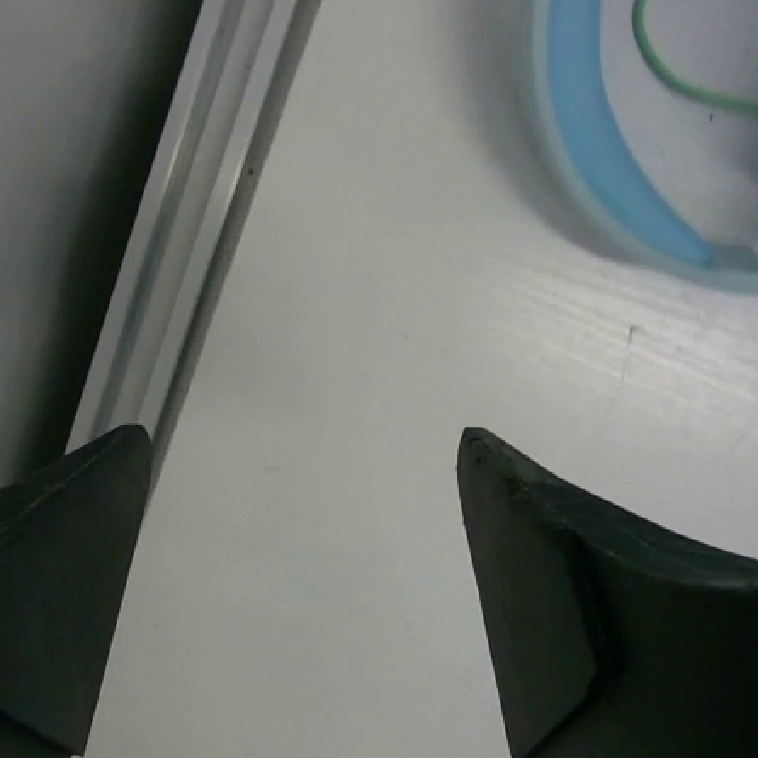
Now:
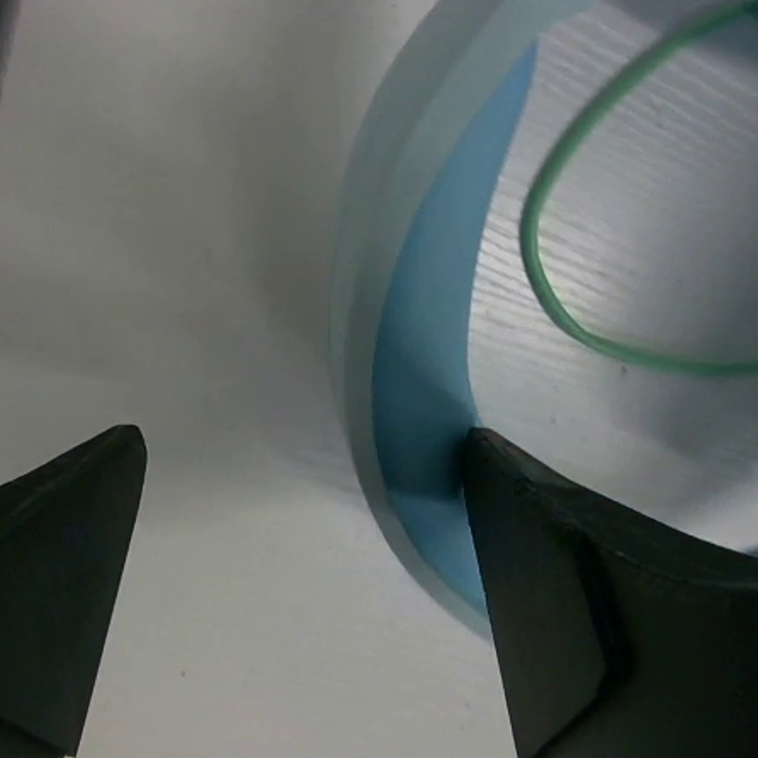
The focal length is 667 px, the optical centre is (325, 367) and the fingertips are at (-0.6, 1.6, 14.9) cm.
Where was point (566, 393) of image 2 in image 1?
[672, 131]
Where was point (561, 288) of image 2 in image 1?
[663, 52]
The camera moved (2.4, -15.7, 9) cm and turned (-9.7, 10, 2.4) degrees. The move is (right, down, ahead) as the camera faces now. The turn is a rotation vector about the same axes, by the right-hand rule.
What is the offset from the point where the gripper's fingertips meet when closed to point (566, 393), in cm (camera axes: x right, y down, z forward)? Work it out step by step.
In image 1: (672, 131)
Lens distortion: small
With the camera's turn undone = (672, 131) rotated by (9.7, -10, -2.4) degrees = (543, 5)
Parallax in y = 5 - 393 = -388 px
Pixels from centre = 5 - 367 = -362 px
Depth = (focal length × move down - pixels from centre × move ahead) / parallax = (667 × (-15.7) - (-362) × 9) / (-388) = (-10471.9 - (-3258)) / (-388) = -7213.9 / (-388) = 18.6 cm
Right of the camera = (x - centre x) × depth / focal length = (566 - 325) × 18.6 / 667 = 6.7 cm
Down from the camera = (y - centre y) × depth / focal length = (393 - 367) × 18.6 / 667 = 0.7 cm
Offset = (right, down, depth) - fingertips = (6.7, 0.7, 18.6) - (-0.6, 1.6, 14.9) = (7.3, -0.9, 3.7) cm
Between the fingers? no
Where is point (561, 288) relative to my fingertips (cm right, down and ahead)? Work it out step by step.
In image 1: (663, 52)
Lens distortion: small
With the camera's turn undone = (663, 52) rotated by (9.7, -10, -2.4) degrees = (537, -83)
Parallax in y = -83 - 288 = -371 px
Pixels from centre = -83 - 367 = -450 px
Depth = (focal length × move down - pixels from centre × move ahead) / parallax = (667 × (-15.7) - (-450) × 9) / (-371) = (-10471.9 - (-4050)) / (-371) = -6421.9 / (-371) = 17.3 cm
Right of the camera = (x - centre x) × depth / focal length = (561 - 325) × 17.3 / 667 = 6.1 cm
Down from the camera = (y - centre y) × depth / focal length = (288 - 367) × 17.3 / 667 = -2.0 cm
Offset = (right, down, depth) - fingertips = (6.1, -2.0, 17.3) - (-0.6, 1.6, 14.9) = (6.7, -3.6, 2.4) cm
Between the fingers? no
